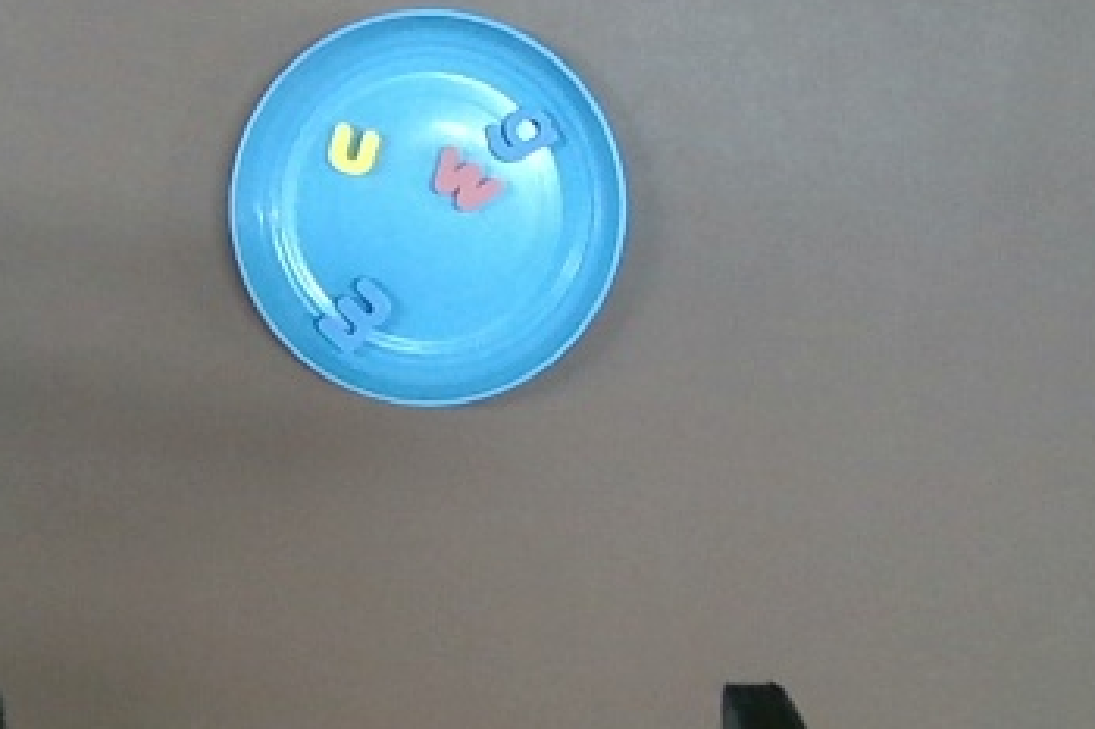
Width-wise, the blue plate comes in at 0.196 metres.
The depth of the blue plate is 0.621 metres.
